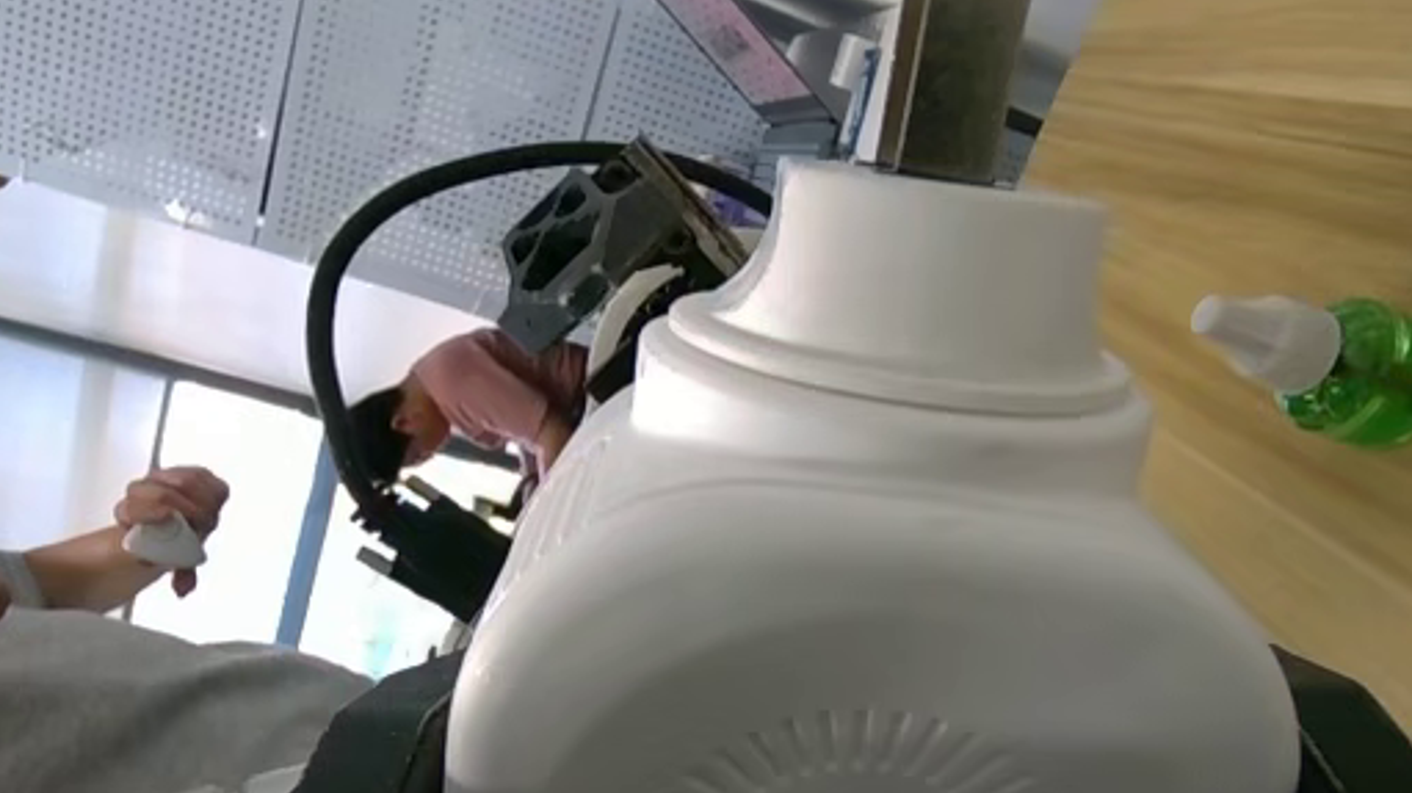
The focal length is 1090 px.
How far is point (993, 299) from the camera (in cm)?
6.5
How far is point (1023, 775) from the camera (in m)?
0.068
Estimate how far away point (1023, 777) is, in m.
0.068
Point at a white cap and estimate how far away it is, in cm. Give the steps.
Location: (1313, 360)
Edges: (1215, 296), (1328, 371)
Size in pixels = √((1328 - 1215)² + (371 - 296)²) = 136 px
Real size ≈ 4.0 cm
Distance from the camera = focal length × real size / size in pixels = 1090 × 4.0 / 136 = 32.1 cm
